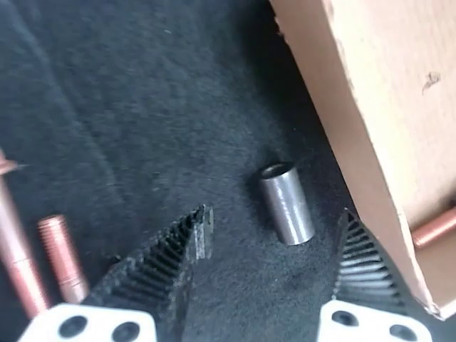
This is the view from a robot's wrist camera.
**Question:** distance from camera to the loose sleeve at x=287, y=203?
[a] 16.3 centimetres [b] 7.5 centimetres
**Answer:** [a]

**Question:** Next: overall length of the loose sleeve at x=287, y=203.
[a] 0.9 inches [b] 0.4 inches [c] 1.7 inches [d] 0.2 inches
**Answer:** [c]

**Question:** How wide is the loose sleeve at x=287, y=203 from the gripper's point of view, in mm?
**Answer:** 20 millimetres

